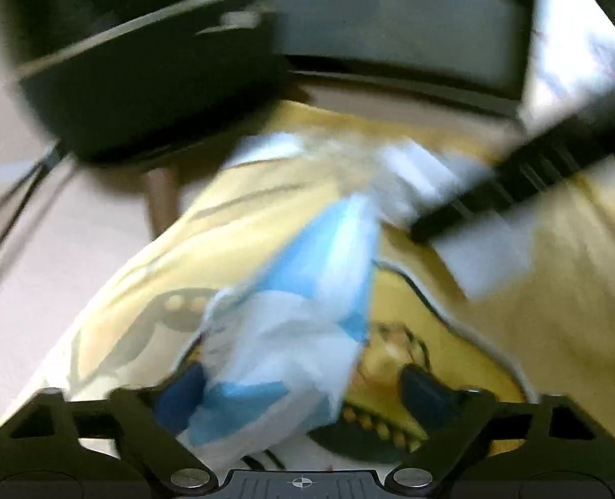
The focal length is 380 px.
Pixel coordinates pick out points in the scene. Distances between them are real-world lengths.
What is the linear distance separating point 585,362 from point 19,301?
383mm

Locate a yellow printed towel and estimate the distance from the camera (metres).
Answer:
(568, 307), 0.181 metres

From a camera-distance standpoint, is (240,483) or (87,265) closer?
(240,483)

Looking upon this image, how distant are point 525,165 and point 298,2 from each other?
0.984 ft

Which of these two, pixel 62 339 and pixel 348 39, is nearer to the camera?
pixel 62 339

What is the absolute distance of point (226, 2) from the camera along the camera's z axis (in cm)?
16.9

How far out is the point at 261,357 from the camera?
11.4 cm

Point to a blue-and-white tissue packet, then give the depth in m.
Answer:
[295, 338], 0.118 m

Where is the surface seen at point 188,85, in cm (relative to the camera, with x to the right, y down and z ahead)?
(-6.6, -9.3, 19.0)

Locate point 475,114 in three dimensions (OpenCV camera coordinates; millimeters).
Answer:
(160, -131, 322)

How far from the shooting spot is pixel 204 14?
0.164 meters

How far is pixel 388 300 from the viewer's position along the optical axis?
0.199 metres

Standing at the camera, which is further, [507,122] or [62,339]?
[507,122]

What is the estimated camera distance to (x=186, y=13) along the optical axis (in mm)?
158

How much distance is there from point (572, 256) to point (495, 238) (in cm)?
9.1

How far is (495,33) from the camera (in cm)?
25.3

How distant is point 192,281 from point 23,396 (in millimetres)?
139

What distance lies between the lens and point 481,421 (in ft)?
0.242

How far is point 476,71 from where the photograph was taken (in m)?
0.287
